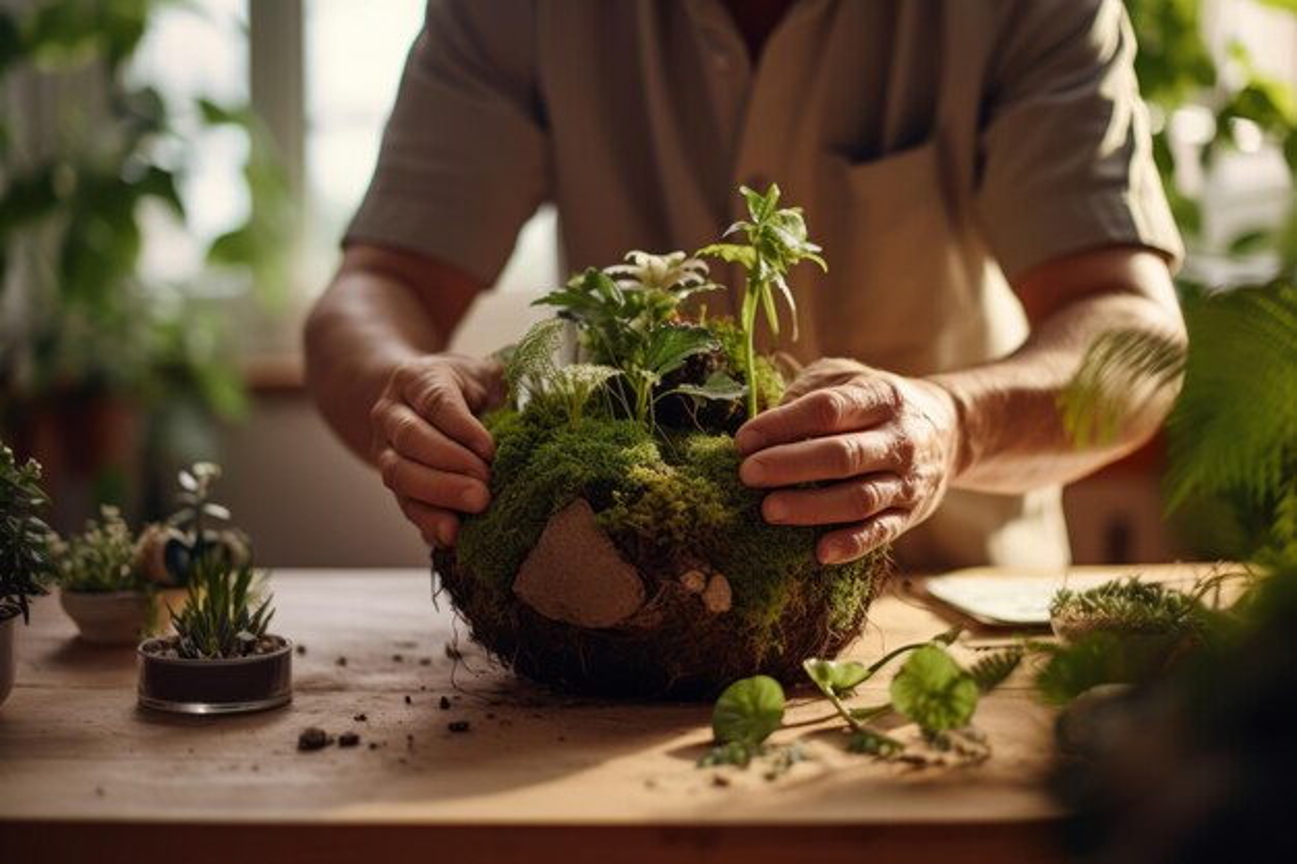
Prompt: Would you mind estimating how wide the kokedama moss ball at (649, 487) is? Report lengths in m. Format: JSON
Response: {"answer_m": 0.231}

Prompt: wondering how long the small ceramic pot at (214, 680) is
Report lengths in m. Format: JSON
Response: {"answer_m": 0.086}

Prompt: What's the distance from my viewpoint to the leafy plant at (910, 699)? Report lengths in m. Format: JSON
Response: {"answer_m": 1.109}

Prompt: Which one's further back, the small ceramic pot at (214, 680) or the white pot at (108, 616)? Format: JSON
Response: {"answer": "white pot"}

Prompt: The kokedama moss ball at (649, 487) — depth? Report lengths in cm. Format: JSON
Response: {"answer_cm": 117.5}

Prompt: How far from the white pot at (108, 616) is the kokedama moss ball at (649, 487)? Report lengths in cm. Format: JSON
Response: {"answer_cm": 41.7}

